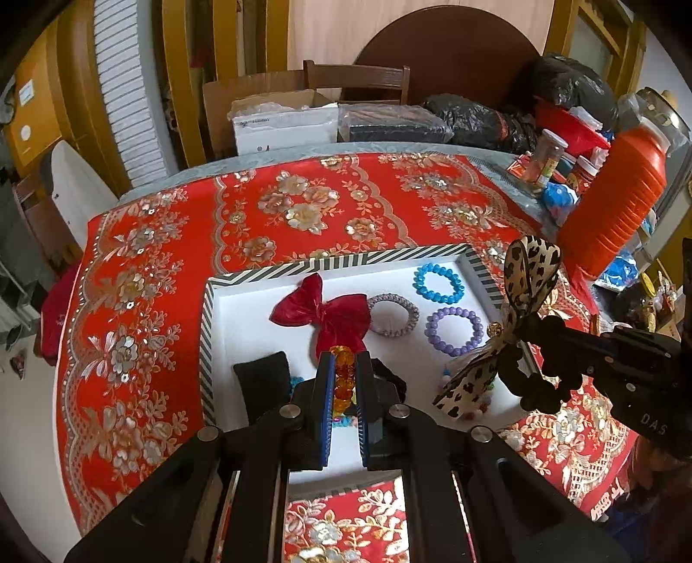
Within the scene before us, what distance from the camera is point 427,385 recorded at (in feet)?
0.820

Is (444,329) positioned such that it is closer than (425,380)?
No

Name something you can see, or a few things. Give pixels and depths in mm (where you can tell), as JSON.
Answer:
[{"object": "tray", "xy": [337, 262], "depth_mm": 295}, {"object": "tablecloth", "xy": [173, 243], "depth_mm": 337}, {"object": "bow", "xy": [333, 310], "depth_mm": 265}, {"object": "amber bead bracelet", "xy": [343, 377]}, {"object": "jug", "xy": [614, 204]}]

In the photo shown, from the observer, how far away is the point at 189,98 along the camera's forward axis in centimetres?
62.4

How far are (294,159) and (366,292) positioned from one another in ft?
1.122

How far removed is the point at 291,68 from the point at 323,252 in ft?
2.797

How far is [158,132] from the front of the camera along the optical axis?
2.284 ft

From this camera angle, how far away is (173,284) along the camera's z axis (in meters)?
0.296

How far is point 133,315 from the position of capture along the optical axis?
26.3 cm

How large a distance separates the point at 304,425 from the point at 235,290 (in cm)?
23.9

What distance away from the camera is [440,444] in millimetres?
63

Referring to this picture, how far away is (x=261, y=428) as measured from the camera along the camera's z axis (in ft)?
0.234

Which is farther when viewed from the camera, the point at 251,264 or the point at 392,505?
the point at 251,264

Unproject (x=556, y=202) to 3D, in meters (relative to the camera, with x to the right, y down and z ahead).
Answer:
(0.509, -0.215, 0.469)

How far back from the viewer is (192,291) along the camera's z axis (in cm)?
29.3

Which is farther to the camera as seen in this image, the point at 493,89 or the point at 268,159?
the point at 493,89

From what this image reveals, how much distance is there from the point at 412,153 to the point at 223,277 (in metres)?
0.482

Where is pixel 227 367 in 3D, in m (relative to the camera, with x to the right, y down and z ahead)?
(-0.120, 0.077, 0.242)
